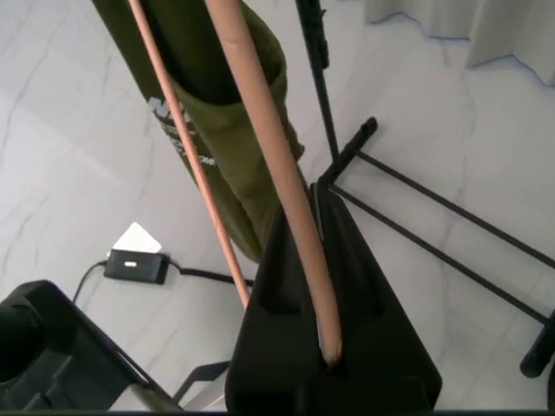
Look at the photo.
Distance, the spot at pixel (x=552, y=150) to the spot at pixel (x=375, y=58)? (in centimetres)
65.6 cm

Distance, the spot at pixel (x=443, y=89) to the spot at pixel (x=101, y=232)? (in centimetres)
130.9 cm

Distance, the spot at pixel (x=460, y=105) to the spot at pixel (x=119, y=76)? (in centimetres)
139.3 cm

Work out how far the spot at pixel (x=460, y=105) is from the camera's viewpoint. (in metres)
1.222 m

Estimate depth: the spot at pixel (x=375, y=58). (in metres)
1.371 m

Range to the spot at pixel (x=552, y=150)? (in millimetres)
1102 mm

